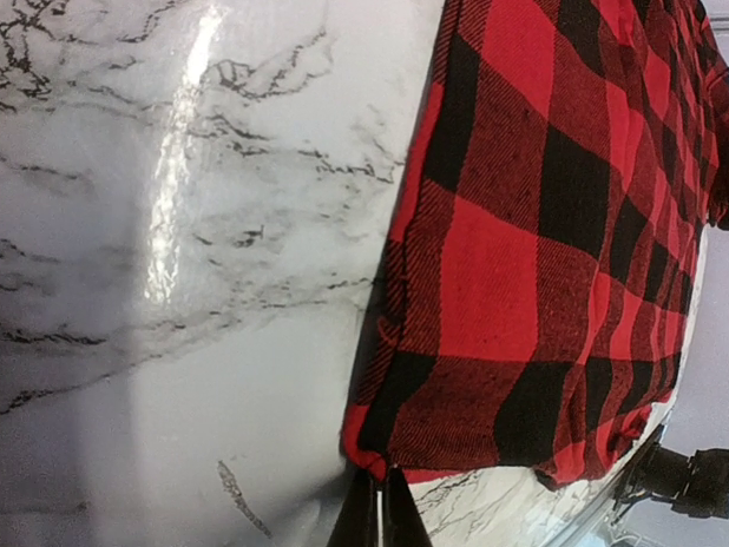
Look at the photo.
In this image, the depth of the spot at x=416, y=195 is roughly 88 mm.
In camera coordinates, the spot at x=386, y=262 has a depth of 87 mm.
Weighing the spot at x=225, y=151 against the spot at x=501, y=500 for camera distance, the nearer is the spot at x=225, y=151.
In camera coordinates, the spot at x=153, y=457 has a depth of 62 mm.
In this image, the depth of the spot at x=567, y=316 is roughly 123 mm.
